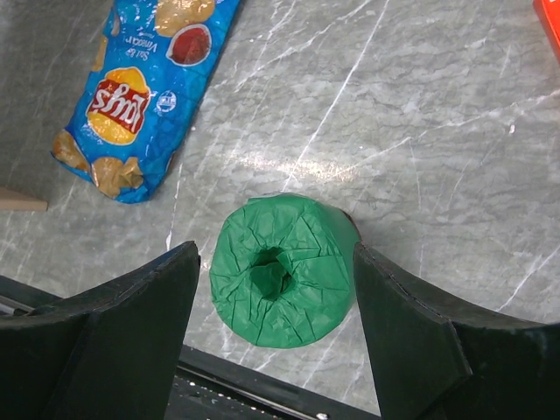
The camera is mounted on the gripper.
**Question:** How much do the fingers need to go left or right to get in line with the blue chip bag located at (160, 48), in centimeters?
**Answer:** Left by 14.8 cm.

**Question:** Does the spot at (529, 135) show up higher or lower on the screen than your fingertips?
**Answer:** Higher.

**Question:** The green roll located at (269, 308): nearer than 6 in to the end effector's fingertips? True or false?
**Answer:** True.

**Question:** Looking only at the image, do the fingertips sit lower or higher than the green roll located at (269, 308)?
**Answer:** Higher.

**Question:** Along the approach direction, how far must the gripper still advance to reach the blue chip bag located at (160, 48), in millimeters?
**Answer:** 324 mm.

